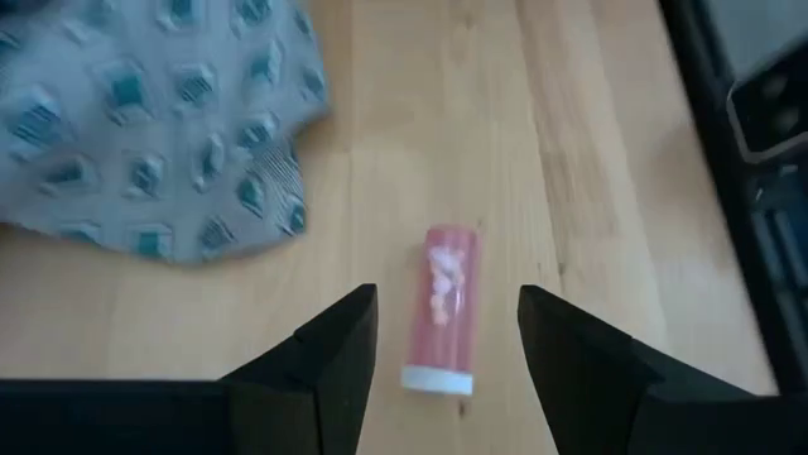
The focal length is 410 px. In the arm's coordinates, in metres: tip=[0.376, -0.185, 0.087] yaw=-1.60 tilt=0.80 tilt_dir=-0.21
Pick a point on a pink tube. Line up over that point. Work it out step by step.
Pink tube: at (436, 372)
Going straight down, the gripper lands at: (409, 341)
Offset right in the image: about 0.008 m
Offset up in the image: about -0.012 m
Image right, in the arm's axes = (cos(yaw), sin(yaw)) = (cos(-1.60), sin(-1.60)) = (-0.029, -1.000)
Image up, in the arm's axes = (-sin(yaw), cos(yaw)) = (1.000, -0.029)
Move = offset right * image right + offset up * image up = 0.008 * (-0.029, -1.000) + (-0.012) * (1.000, -0.029) = (-0.012, -0.008) m
New position = tip + move = (0.376, -0.185) + (-0.012, -0.008) = (0.364, -0.193) m
Distance to move = sqrt((-0.012)^2 + (-0.008)^2) = 0.014 m
Already lined up (within 0.02 m)? 0.014 < 0.02, so yes
